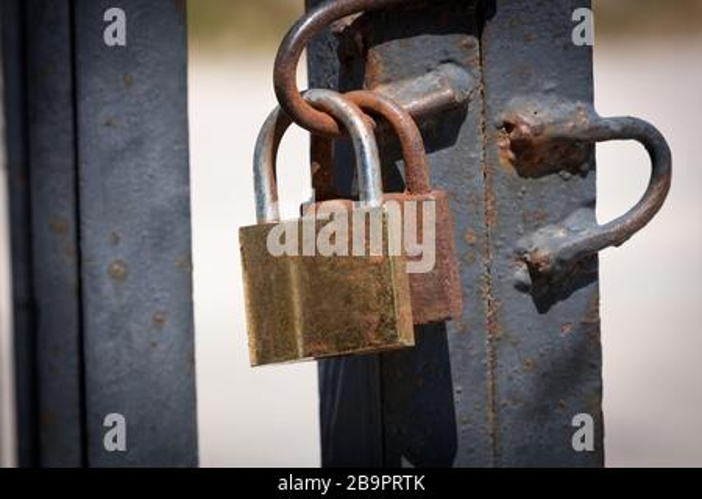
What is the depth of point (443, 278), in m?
0.699
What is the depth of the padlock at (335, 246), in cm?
70.1
